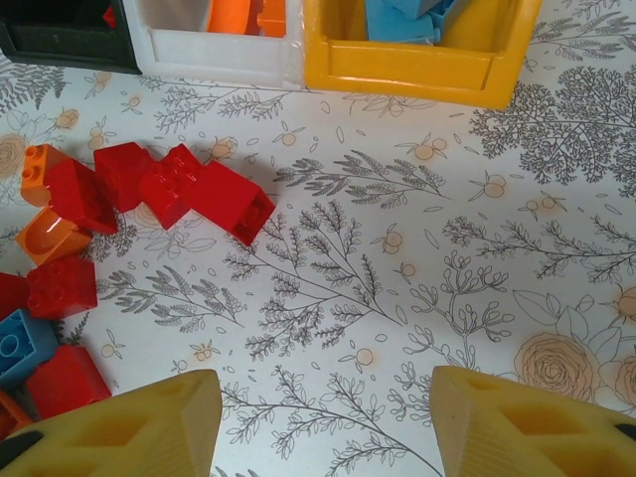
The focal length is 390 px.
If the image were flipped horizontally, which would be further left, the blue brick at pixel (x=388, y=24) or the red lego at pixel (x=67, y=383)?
The blue brick
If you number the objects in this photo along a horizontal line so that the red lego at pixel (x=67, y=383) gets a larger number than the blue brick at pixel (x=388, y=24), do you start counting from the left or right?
Right
